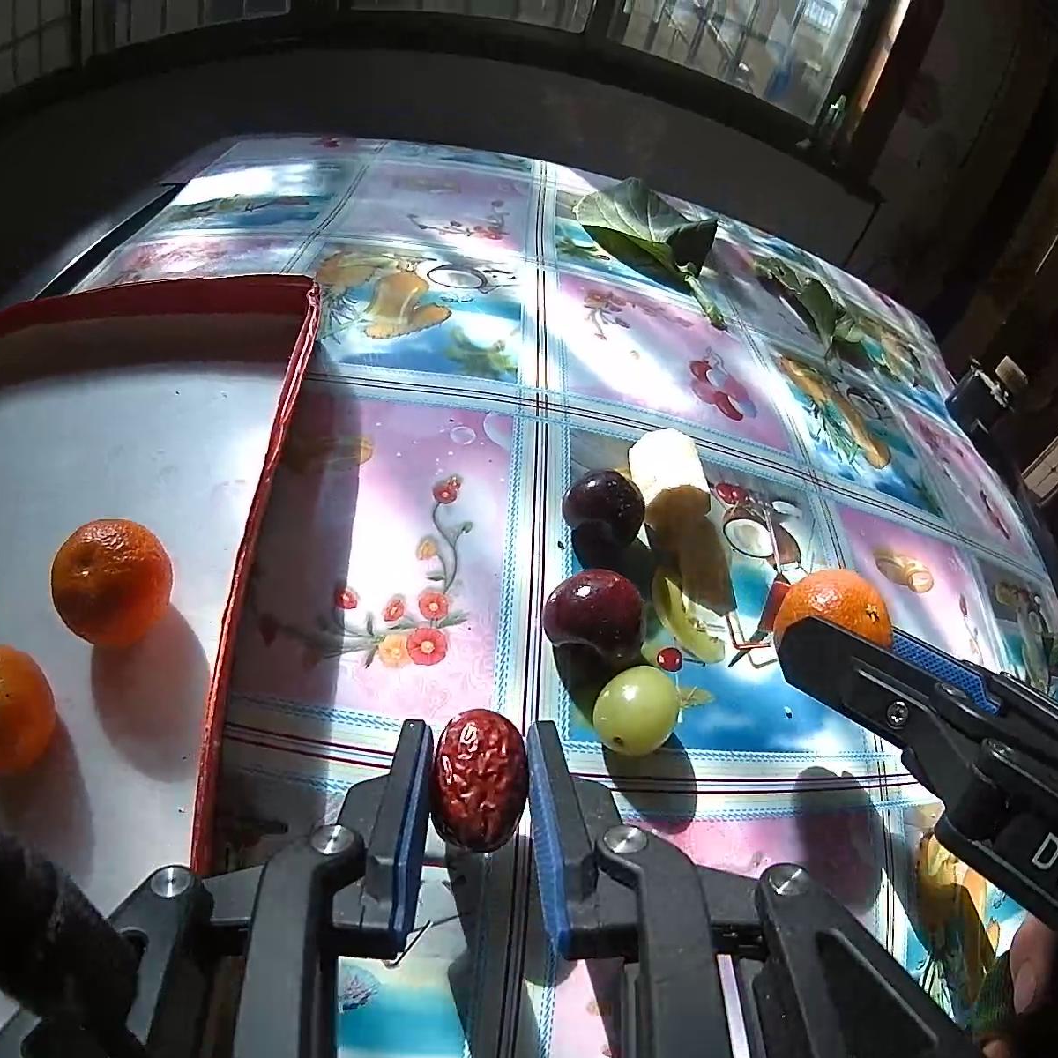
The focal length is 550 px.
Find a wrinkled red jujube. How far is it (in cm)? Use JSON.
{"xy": [479, 781], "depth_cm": 10.4}
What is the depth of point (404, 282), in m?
0.255
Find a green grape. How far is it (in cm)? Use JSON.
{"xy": [636, 711], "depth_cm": 13.7}
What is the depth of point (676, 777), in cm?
14.9
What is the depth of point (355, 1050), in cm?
9.8
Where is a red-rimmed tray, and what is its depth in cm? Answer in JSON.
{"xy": [261, 495], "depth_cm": 13.7}
